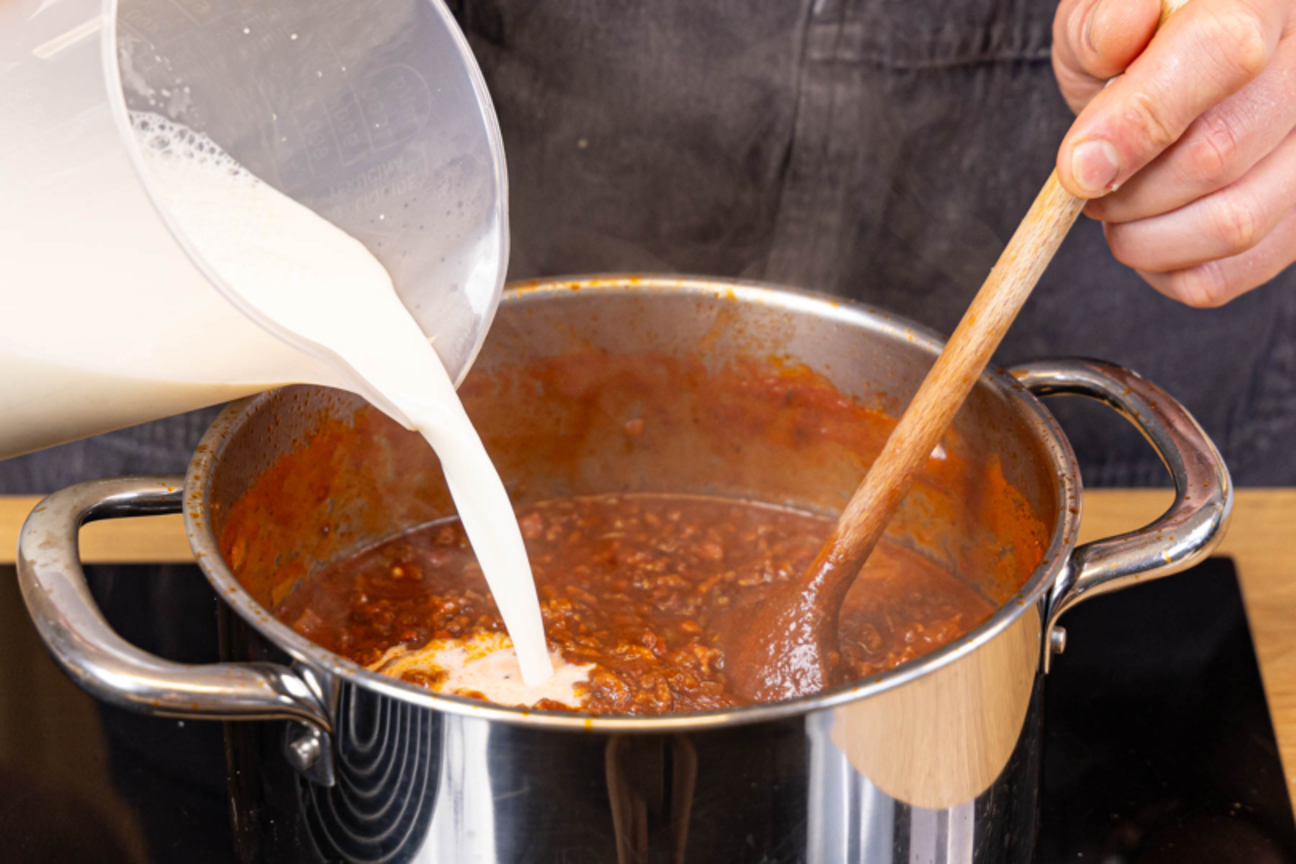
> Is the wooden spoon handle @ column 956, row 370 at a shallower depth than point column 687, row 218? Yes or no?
Yes
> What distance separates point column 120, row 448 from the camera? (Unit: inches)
29.0
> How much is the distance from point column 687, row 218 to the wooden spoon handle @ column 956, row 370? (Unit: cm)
20.8
